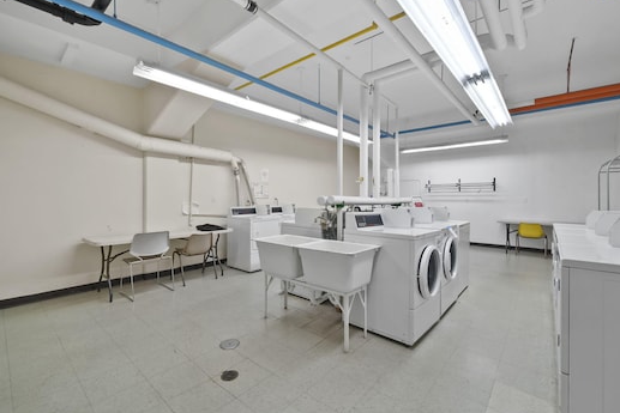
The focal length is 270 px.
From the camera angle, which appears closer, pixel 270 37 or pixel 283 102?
pixel 270 37

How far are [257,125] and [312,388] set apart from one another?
16.7 ft

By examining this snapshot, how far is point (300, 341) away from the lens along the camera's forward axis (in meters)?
2.42

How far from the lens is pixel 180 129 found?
4243 millimetres

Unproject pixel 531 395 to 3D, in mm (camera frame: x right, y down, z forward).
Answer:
(1432, 1219, 1729)

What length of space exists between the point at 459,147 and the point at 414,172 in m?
1.31

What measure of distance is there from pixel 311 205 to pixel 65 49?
17.1 feet

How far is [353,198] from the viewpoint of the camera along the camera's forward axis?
308 centimetres

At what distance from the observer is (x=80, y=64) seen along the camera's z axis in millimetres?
3472

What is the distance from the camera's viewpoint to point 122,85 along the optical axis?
13.4ft

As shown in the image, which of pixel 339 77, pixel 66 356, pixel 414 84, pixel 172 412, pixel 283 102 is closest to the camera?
pixel 172 412

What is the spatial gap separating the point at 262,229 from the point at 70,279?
2.63 m

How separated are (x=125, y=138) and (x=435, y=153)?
6805 mm

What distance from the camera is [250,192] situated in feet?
18.4

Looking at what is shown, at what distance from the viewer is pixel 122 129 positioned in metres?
3.81

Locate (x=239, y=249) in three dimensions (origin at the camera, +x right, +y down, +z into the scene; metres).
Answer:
(-1.24, 0.76, 4.84)

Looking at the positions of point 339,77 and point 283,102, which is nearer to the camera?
point 339,77

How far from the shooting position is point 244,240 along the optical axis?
15.6ft

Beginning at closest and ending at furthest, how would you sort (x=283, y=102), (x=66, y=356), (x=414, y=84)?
(x=66, y=356)
(x=414, y=84)
(x=283, y=102)

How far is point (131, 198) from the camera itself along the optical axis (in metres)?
4.16

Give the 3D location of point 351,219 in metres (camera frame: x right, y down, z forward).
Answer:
(0.42, 0.13, 2.68)

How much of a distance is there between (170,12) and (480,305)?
451cm

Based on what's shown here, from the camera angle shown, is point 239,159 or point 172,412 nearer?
point 172,412
